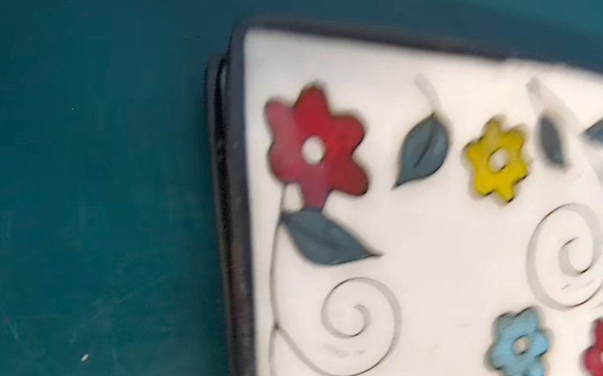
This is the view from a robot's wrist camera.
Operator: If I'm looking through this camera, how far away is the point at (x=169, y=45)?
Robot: 204 millimeters.
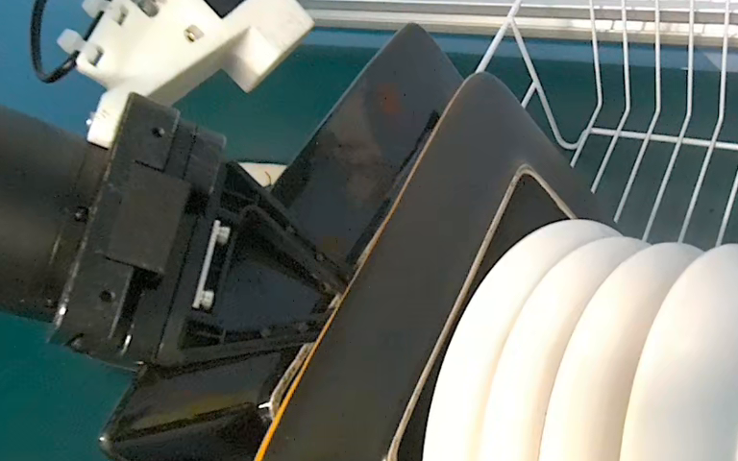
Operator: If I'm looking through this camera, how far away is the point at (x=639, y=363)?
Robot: 206 millimeters.
